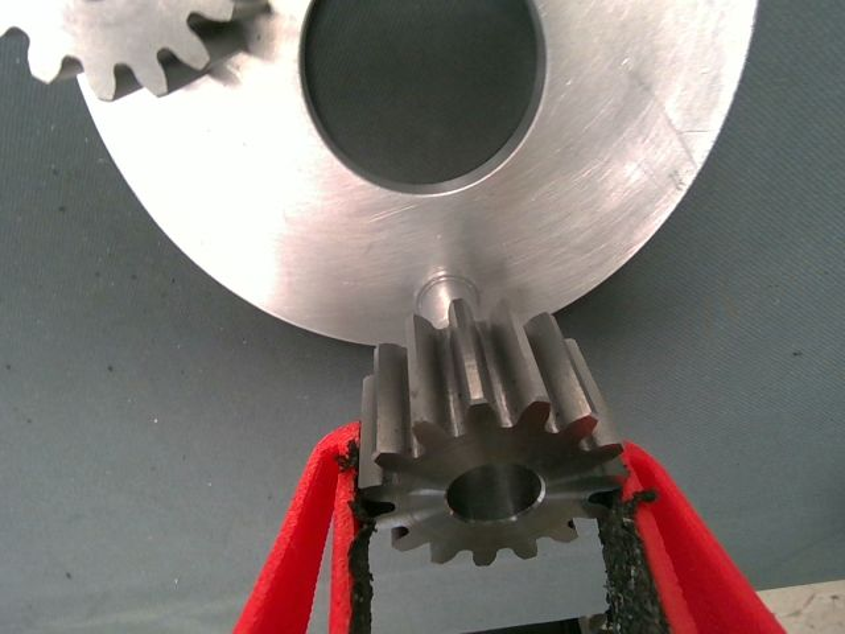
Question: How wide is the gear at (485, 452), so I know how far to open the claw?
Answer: I'd put it at 3.8 cm.

